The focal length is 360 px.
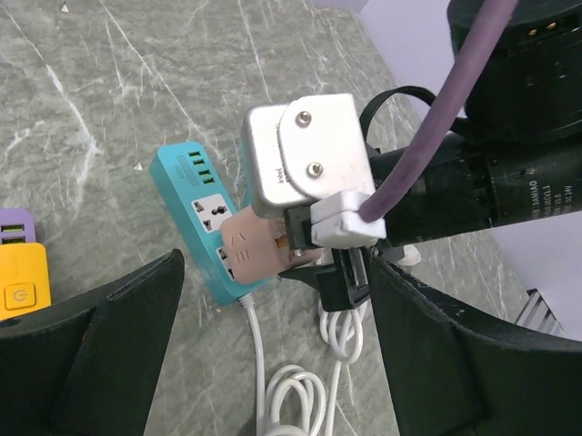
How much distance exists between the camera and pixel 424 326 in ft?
0.291

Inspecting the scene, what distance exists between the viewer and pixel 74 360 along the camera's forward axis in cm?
7.5

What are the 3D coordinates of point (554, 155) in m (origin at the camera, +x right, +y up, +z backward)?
(0.121, 0.030, -0.161)

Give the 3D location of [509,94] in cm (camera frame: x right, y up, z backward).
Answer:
(8.4, 4.9, -13.5)

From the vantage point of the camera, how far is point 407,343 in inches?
3.97

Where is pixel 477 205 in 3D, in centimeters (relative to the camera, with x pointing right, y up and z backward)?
(9.5, 0.7, -17.8)

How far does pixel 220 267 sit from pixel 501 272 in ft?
1.895

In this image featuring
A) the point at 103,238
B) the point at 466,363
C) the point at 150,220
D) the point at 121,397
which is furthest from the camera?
the point at 150,220

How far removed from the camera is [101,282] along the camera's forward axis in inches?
11.24

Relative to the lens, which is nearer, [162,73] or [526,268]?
[162,73]

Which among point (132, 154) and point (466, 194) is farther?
point (132, 154)

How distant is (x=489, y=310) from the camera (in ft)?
1.920

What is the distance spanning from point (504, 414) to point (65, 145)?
36.1cm

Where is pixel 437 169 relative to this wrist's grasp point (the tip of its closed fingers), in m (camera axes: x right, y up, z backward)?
(0.082, 0.044, -0.034)

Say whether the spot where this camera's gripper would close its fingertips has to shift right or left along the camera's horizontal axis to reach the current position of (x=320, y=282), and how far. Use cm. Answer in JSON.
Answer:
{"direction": "right", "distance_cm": 2.2}

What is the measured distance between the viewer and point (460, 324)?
7.8cm

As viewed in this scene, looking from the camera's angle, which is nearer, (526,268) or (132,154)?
(132,154)

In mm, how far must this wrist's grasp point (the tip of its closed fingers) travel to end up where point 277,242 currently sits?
113

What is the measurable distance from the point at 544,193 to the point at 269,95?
398mm

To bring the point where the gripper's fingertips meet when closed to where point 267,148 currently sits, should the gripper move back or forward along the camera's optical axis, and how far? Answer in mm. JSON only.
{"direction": "back", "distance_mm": 19}

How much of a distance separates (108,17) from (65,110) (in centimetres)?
14.7

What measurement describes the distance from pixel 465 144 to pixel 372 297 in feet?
0.324

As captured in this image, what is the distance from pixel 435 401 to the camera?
82 mm

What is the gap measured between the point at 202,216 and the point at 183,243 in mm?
35

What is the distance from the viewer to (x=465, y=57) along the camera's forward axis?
88 mm

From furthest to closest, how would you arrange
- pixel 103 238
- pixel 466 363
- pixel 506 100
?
pixel 103 238 > pixel 506 100 > pixel 466 363

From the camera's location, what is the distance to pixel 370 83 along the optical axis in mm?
682
